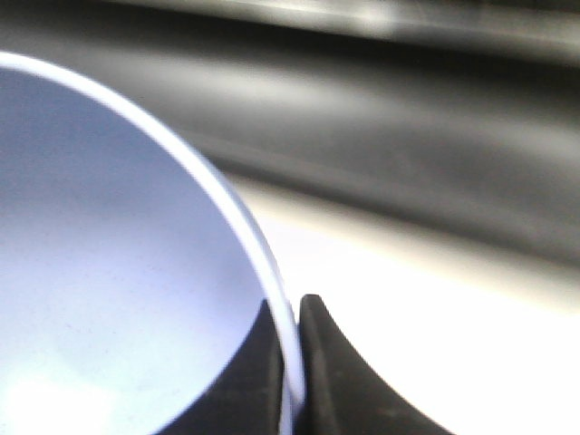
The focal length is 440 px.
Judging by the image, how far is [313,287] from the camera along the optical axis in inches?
16.29

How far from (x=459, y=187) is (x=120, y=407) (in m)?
0.233

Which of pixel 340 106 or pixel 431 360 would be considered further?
pixel 431 360

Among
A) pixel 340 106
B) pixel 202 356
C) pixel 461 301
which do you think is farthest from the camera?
pixel 461 301

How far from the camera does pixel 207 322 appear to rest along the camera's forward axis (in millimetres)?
142

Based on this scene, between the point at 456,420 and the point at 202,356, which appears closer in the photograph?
the point at 202,356

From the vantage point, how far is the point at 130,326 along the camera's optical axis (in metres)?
0.148

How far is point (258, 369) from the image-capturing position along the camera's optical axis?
0.261 feet

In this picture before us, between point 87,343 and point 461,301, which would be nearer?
point 87,343

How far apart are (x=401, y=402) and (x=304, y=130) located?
27.4 centimetres

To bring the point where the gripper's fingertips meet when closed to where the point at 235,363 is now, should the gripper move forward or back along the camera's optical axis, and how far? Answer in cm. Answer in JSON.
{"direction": "back", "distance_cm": 3.6}

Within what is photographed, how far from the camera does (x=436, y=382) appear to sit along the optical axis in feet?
1.269

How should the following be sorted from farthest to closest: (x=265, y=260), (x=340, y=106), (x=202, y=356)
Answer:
(x=340, y=106), (x=202, y=356), (x=265, y=260)

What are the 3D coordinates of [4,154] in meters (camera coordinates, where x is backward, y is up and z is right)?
(-0.130, 0.016, -0.084)

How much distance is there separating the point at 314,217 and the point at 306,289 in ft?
0.226

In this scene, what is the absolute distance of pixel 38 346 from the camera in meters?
0.150

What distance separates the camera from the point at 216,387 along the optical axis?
2.93 inches

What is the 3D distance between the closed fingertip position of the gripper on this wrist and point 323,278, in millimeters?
295

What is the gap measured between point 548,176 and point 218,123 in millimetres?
234

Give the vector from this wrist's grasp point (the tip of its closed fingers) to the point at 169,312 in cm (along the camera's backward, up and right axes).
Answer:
(-2.8, -0.2, -4.1)

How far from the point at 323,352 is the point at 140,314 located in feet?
0.278

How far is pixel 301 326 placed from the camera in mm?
97

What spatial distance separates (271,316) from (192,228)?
0.048m

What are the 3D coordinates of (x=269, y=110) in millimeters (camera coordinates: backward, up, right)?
(-338, 75, -18)

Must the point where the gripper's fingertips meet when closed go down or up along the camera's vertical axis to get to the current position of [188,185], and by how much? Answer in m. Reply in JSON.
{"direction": "up", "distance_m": 0.038}

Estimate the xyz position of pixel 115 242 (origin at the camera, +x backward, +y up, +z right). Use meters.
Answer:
(-0.145, -0.011, -0.058)

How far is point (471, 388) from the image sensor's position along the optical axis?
1.235 ft
